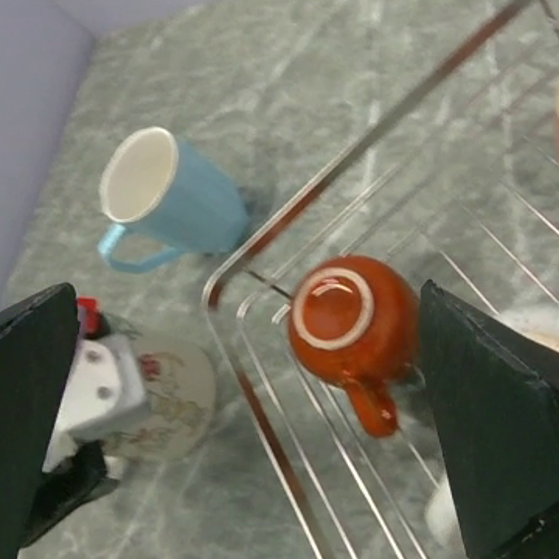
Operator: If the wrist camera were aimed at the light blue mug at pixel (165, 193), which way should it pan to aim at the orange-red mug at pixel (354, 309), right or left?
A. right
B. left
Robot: A
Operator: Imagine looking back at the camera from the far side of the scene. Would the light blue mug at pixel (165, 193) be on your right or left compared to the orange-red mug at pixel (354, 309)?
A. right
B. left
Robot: A
